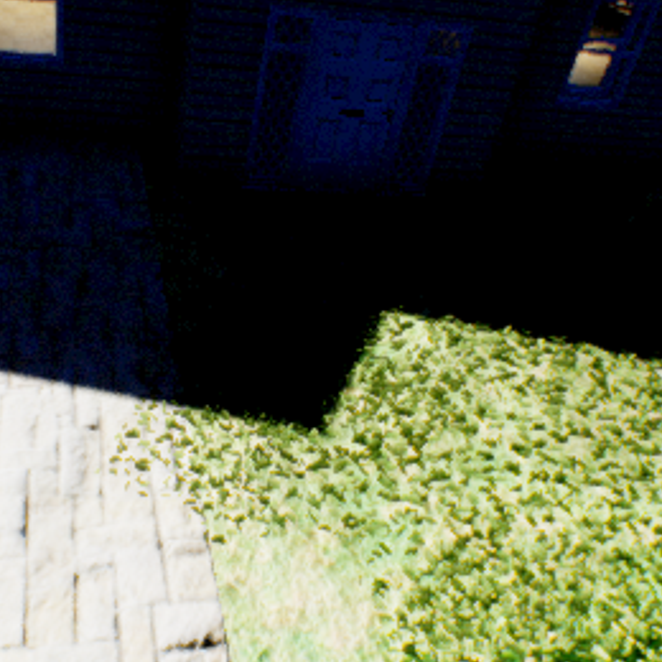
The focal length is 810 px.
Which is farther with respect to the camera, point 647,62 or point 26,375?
point 647,62

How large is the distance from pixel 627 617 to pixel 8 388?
5.05 meters

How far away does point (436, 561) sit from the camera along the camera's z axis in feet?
19.8

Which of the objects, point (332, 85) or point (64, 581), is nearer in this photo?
point (64, 581)

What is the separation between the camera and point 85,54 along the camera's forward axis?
9866 mm

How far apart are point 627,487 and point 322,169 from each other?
544 cm

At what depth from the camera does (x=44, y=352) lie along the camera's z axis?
7.01 m

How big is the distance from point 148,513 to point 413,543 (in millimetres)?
1981

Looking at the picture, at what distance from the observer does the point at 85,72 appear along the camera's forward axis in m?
10.0

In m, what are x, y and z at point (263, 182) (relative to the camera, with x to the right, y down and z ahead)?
(-0.91, -1.92, 10.39)

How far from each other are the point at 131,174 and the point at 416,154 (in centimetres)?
442

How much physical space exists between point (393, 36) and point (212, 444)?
18.6 feet

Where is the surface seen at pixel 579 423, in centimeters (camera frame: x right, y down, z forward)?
(225, 85, 780)

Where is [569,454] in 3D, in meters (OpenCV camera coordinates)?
(2.05, 1.08, 7.43)

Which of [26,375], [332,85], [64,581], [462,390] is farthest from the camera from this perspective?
[332,85]

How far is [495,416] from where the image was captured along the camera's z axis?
7.55 meters

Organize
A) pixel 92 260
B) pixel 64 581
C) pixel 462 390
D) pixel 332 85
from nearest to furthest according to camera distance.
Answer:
pixel 64 581 < pixel 462 390 < pixel 92 260 < pixel 332 85

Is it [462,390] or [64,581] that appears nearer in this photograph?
[64,581]

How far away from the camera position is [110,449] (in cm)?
629

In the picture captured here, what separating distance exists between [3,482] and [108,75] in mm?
6154

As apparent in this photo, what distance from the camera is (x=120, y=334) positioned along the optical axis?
7432mm

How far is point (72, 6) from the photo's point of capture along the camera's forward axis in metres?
9.47

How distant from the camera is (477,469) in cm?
694
